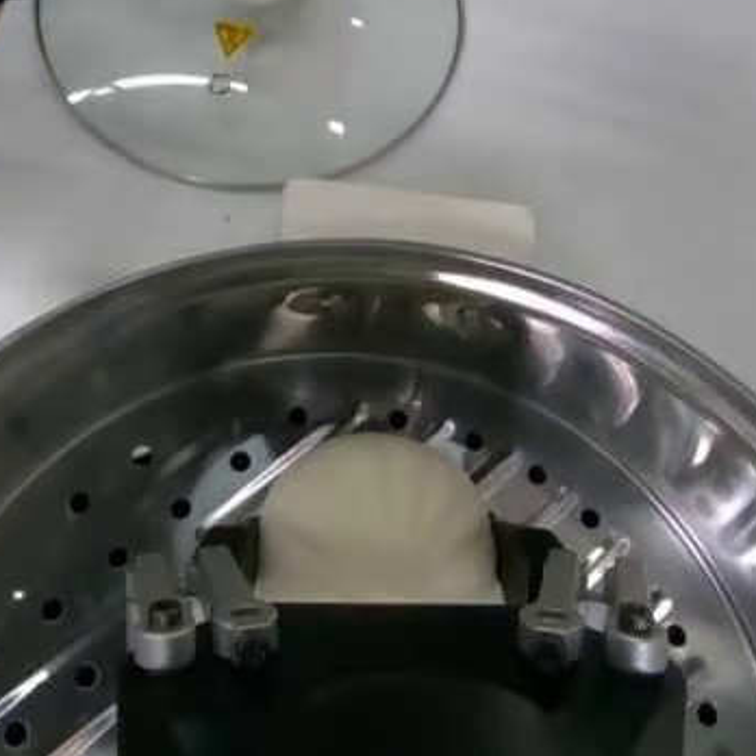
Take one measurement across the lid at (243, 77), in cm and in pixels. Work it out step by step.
True span ~ 25.5 cm
Edges: (53, 77), (450, 77)
Apparent span = 450 - 53 = 397 px
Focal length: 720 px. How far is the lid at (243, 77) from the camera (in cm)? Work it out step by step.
Distance from the camera = focal length * true span / apparent span = 720 * 25.5 / 397 = 46.2 cm
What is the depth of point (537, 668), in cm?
14.6
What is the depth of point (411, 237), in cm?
21.6
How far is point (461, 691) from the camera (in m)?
0.13
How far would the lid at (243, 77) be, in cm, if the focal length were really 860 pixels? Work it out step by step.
Distance from the camera = focal length * true span / apparent span = 860 * 25.5 / 397 = 55.2 cm
